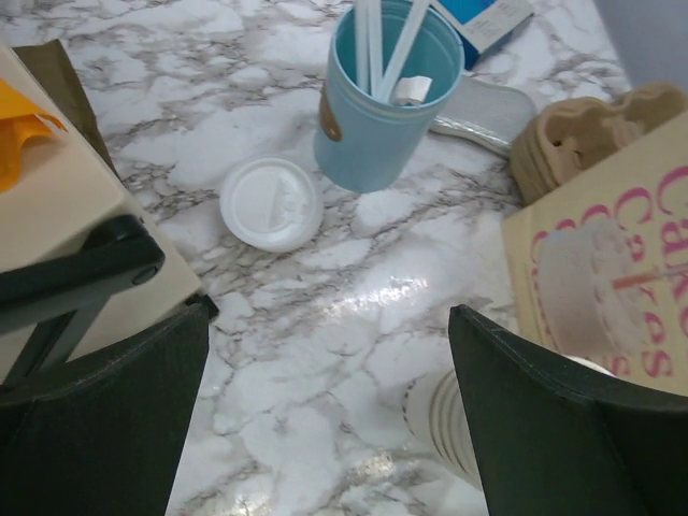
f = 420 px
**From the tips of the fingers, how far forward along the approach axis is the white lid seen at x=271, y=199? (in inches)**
8.9 in

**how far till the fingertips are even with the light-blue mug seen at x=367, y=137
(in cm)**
23.0 cm

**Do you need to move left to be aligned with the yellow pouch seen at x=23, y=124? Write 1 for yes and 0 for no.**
1

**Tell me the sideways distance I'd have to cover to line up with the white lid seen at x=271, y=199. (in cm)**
6.6 cm to the left

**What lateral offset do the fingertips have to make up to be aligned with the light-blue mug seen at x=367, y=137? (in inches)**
0.9 in to the right

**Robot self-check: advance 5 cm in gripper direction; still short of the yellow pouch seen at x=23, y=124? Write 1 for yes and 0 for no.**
1

